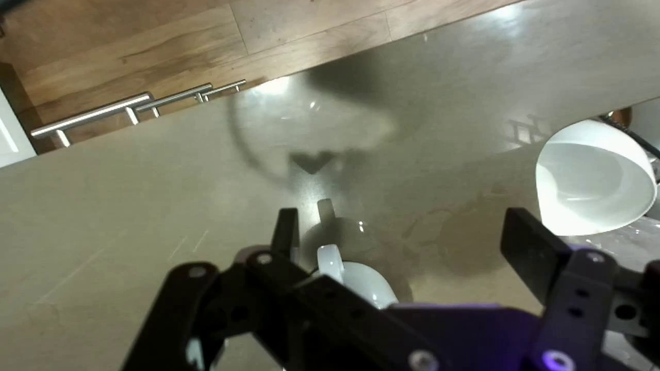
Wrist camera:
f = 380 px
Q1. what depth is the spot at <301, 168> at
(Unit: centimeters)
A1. 27.9 cm

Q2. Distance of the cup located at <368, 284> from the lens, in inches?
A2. 11.1 in

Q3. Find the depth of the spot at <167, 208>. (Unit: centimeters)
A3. 28.5 cm

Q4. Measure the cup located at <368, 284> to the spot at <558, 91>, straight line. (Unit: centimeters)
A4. 19.5 cm

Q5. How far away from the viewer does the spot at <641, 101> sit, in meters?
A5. 0.276 m

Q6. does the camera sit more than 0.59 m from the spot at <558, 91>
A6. nope

